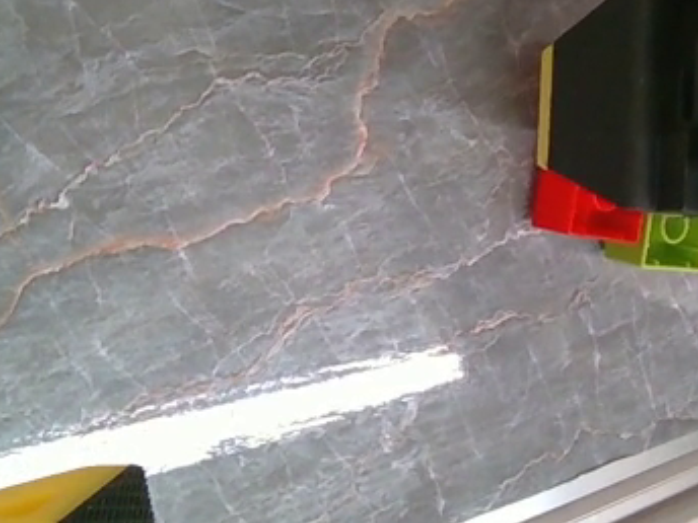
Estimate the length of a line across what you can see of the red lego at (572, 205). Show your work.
Physical size ≈ 3.7 cm
Opposite edges: (534, 196), (641, 223)
Apparent size = √((641 - 534)² + (223 - 196)²) = 110 px
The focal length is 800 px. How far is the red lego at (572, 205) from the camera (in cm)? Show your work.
Depth = focal length × physical size / apparent size = 800 × 3.7 / 110 = 26.9 cm
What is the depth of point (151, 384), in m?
0.21
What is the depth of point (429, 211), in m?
0.25
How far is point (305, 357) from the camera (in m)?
0.23
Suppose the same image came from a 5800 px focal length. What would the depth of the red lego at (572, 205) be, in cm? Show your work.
Depth = focal length × physical size / apparent size = 5800 × 3.7 / 110 = 195.1 cm
